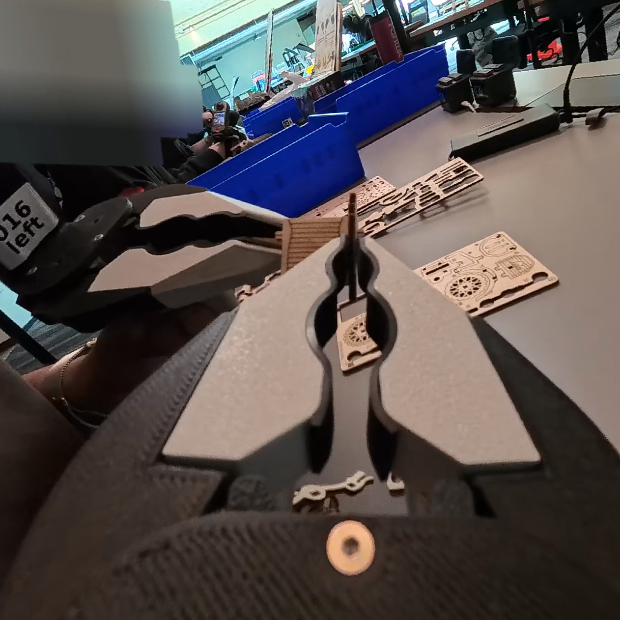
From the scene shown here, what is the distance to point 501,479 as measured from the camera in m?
0.062

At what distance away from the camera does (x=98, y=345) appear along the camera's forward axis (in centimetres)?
26.2

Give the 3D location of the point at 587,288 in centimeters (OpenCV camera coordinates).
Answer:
(18.1, -1.5, 23.8)

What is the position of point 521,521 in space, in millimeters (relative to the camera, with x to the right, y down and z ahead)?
(30, 30, 56)

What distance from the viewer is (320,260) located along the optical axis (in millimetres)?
115

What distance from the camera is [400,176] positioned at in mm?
555

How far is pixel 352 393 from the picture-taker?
10.75 inches

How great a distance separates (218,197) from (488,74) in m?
0.614

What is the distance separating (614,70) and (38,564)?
2.417ft

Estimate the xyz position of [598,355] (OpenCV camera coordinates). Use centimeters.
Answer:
(15.7, 2.4, 20.1)

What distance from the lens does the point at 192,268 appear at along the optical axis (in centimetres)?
17.4

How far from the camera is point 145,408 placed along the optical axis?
0.078 meters

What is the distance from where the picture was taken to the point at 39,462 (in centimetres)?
24.0

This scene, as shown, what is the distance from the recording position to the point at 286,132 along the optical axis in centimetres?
74.8
